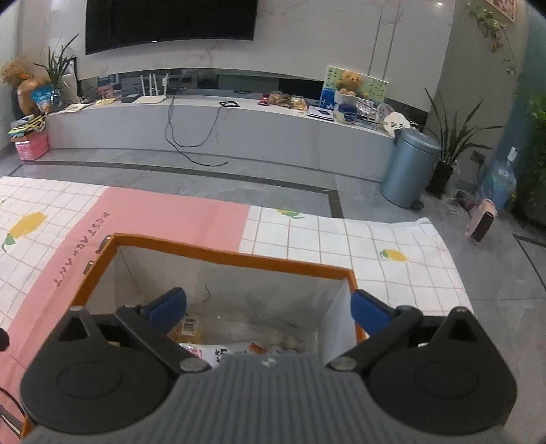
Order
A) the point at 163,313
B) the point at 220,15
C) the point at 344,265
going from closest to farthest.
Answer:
the point at 163,313 → the point at 344,265 → the point at 220,15

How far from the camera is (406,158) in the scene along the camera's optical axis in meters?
1.15

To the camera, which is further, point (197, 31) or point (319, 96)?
point (319, 96)

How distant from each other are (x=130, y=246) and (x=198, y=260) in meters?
0.07

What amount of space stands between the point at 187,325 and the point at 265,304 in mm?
76

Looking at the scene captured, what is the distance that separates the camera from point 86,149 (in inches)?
56.28

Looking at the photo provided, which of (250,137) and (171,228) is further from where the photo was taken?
(250,137)

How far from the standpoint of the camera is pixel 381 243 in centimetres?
40.2

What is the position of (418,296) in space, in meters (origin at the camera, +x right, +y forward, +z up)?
(0.218, 0.323, -0.095)

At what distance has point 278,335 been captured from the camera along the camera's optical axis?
253 mm

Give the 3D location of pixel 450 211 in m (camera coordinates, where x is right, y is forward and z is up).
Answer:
(1.160, 1.350, 0.129)

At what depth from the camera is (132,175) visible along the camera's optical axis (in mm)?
1226

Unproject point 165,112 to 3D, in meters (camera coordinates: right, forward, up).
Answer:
(-0.605, 1.265, 0.684)

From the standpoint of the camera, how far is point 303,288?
0.22m

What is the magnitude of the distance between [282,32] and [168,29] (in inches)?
26.54

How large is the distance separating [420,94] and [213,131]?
52.63 inches

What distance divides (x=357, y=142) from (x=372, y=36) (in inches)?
27.48

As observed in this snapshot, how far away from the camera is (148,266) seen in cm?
21.4

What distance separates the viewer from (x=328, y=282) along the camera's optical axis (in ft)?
0.68

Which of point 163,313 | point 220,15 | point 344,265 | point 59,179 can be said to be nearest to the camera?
point 163,313

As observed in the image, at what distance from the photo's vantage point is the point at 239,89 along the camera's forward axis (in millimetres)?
1435

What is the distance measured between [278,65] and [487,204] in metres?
1.47

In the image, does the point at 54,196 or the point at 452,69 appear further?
the point at 452,69
